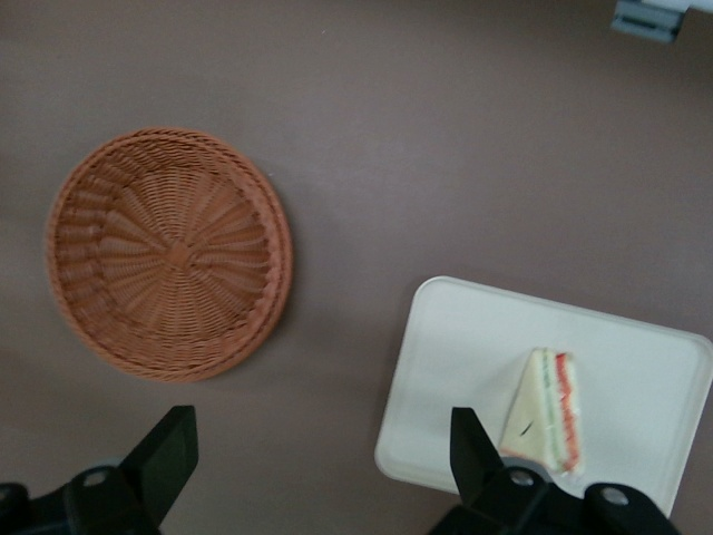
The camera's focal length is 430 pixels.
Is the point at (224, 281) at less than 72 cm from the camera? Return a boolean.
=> true
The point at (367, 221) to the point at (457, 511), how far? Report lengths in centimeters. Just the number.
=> 46.0
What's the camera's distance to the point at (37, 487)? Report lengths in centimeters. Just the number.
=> 57.9
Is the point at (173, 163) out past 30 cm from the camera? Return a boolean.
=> true
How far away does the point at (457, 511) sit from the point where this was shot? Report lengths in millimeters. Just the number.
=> 86
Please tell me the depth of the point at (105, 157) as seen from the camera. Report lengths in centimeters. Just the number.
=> 48.7
